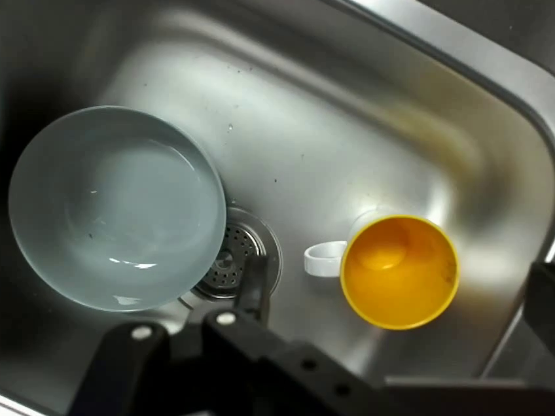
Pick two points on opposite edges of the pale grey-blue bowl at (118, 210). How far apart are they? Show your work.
Actual span ≈ 18.1 cm
Opposite edges: (39, 132), (193, 286)
Apparent span = √((193 − 39)² + (286 − 132)²) = 218 px
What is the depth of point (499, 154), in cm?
41.2
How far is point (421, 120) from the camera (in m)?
0.448
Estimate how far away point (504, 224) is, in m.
0.429
